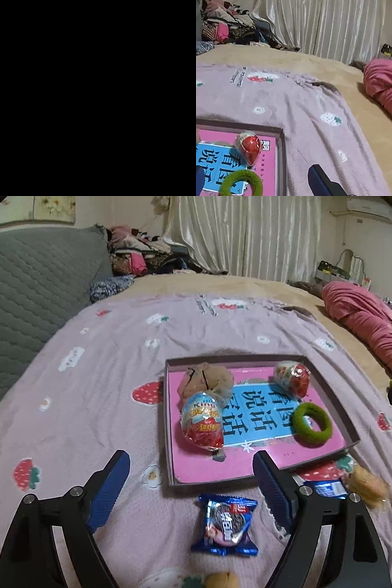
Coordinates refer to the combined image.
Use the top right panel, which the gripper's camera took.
The shallow tray located at (282, 176) is it farther from camera than the point at (343, 53)?
No

What's the depth to the point at (218, 38)? Reply in plain English.
From the lens, the point at (218, 38) is about 143.3 centimeters away.

Camera-wise, the point at (262, 46) or the point at (206, 86), which is closer? Reply in plain English.
Of the point at (262, 46) and the point at (206, 86), the lower depth value goes to the point at (206, 86).

For the point at (373, 87) and the point at (222, 87), whose distance to the camera is larger? Reply in plain English.
Between the point at (373, 87) and the point at (222, 87), the one lying at greater depth is the point at (373, 87).

Measure how far the point at (218, 38) and the shallow tray located at (282, 176) are from each other. Reply in plain English.
The vector from the point at (218, 38) to the shallow tray located at (282, 176) has a length of 157.8 centimeters.

I want to know how far the point at (213, 136) is from the camera. Reply in plain English.
Relative to the camera, the point at (213, 136) sits at a depth of 33.4 centimeters.

What's the distance between the point at (373, 87) and the point at (222, 87)? Reply in plain English.
The estimated distance from the point at (222, 87) to the point at (373, 87) is 70.6 centimeters.

If I drew a straight line from the point at (343, 53) to the point at (262, 46), how long would it be? Reply in plain English.
A string stretched from the point at (343, 53) to the point at (262, 46) would measure 158.3 centimeters.

